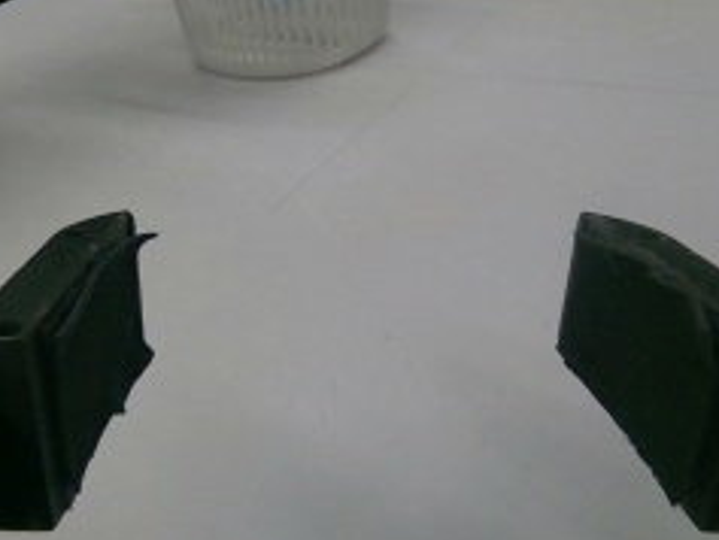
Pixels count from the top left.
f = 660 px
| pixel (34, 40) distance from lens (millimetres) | 495 |
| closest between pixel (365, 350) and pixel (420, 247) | pixel (365, 350) |
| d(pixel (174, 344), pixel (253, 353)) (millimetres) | 28 |
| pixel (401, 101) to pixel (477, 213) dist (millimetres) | 101 |
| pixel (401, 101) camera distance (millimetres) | 317 |
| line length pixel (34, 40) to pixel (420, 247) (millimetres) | 423 |
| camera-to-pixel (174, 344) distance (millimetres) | 207 |
